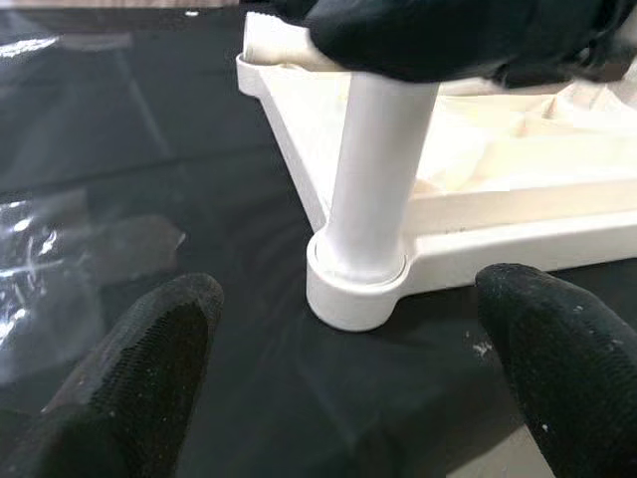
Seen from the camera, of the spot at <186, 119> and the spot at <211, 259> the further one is the spot at <186, 119>.
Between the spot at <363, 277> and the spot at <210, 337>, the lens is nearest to the spot at <210, 337>.
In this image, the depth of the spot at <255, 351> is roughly 20.8 centimeters.
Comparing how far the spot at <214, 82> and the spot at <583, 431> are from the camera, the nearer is the spot at <583, 431>.
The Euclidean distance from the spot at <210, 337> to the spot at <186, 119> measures 34.6 centimeters.
